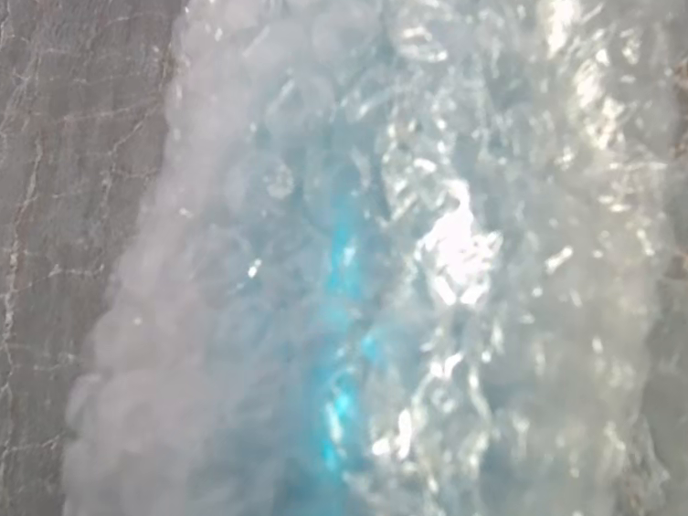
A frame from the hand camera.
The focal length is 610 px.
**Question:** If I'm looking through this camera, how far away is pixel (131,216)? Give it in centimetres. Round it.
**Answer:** Somewhere near 17 cm.

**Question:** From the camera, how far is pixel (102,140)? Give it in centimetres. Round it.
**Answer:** Maybe 18 cm.

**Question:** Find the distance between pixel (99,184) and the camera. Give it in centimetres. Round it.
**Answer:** The depth is 17 cm.

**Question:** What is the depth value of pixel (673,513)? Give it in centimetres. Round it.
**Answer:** 11 cm.

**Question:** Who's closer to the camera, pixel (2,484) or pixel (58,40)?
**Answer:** Pixel (2,484), it seems.

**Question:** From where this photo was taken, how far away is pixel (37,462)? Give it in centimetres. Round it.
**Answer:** It's 16 cm away.

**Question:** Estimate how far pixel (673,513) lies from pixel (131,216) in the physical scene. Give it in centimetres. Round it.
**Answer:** Close to 14 cm.

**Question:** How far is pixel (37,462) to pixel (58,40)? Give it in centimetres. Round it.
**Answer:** Best guess: 12 cm.

